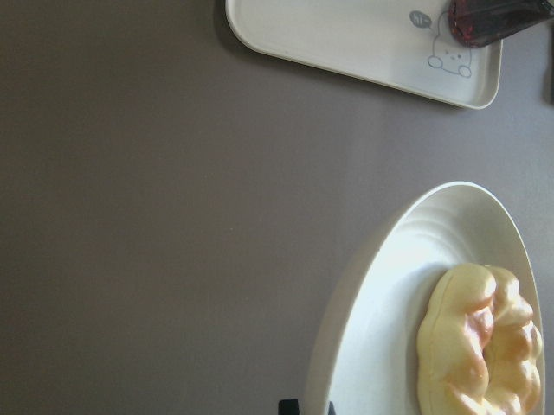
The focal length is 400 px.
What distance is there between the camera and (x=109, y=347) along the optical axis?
31.0cm

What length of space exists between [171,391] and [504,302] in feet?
0.843

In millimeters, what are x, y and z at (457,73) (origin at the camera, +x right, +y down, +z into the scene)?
(193, -147, 430)

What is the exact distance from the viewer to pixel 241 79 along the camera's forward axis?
342 millimetres

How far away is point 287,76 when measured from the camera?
14.10 inches

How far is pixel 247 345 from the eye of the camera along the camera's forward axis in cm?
35.2

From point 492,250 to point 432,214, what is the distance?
0.180 ft

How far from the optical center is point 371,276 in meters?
0.189

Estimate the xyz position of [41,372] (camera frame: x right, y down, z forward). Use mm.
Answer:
(-173, 119, 293)

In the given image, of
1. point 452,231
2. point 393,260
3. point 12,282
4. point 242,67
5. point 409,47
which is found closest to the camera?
point 393,260

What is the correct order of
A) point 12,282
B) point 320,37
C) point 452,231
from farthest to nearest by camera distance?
point 320,37
point 12,282
point 452,231

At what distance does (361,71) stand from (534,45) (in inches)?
9.88

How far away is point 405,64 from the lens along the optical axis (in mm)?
404

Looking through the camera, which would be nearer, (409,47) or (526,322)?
(526,322)

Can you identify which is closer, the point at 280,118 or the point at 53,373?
the point at 53,373

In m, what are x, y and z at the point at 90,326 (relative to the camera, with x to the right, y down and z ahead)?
(-0.141, 0.088, 0.304)

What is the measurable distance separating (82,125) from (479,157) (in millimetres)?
399

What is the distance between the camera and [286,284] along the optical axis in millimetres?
364

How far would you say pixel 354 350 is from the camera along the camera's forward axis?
179mm

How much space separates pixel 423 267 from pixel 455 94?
29.0 centimetres

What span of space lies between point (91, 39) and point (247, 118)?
13.1cm

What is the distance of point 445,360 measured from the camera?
0.191 metres

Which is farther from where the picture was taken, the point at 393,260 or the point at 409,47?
the point at 409,47
